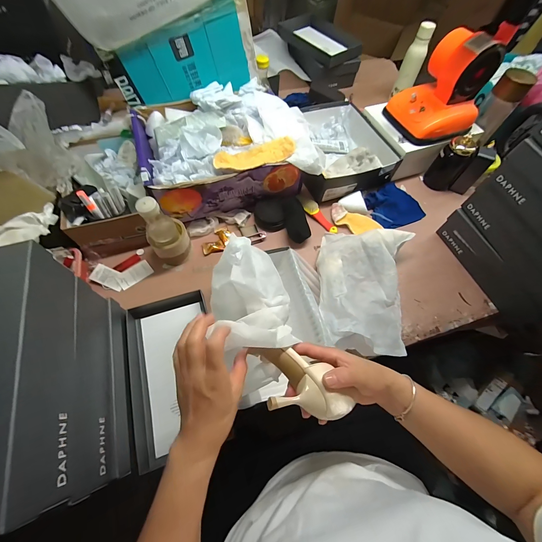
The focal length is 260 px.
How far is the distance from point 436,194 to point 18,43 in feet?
3.91

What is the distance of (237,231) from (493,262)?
2.057ft

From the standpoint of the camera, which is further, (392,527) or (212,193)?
(212,193)

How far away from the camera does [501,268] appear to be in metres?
0.59

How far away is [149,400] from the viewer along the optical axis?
0.51 metres

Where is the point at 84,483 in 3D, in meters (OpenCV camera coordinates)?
(-0.232, 0.265, 0.320)

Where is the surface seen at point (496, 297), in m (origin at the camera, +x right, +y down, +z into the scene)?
(0.543, 0.065, 0.619)

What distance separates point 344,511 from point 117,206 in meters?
0.67

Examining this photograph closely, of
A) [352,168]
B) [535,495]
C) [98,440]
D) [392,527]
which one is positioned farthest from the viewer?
[352,168]

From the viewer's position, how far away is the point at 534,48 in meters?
0.90

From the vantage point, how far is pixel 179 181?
59.8 cm

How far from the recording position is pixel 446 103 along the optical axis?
68.3 cm

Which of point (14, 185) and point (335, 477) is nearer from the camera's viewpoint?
point (335, 477)

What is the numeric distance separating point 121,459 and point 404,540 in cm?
39.7

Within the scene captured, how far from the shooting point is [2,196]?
53.5cm

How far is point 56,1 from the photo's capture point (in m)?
0.49

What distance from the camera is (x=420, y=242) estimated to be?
71.0 cm

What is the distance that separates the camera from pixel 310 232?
26.96 inches

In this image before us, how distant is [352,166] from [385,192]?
125mm

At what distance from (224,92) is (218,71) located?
51mm

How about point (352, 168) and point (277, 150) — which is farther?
point (352, 168)

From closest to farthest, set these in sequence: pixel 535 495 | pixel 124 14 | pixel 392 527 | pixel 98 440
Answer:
1. pixel 392 527
2. pixel 535 495
3. pixel 98 440
4. pixel 124 14

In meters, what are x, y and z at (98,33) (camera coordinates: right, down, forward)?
(-0.368, -0.509, 0.550)
